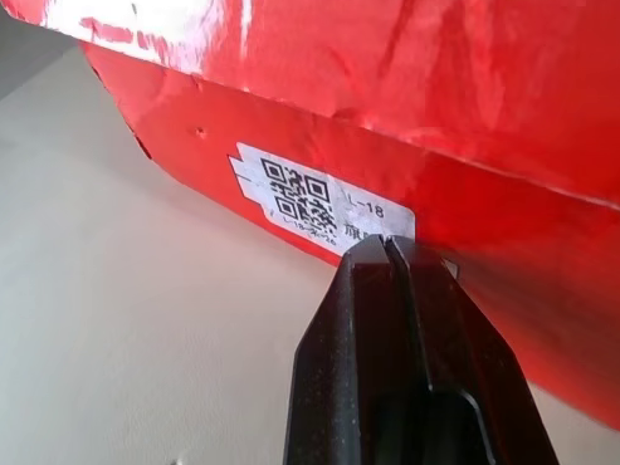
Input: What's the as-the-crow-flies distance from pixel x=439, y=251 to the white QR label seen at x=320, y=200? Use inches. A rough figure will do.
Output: 1 inch
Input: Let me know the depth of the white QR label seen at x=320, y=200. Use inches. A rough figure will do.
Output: 4 inches
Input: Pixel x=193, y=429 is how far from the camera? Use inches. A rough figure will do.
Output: 4 inches
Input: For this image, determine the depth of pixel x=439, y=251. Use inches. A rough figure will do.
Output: 4 inches
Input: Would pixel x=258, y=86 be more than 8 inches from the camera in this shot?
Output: nope
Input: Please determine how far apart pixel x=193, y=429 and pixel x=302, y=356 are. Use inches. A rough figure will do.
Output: 2 inches
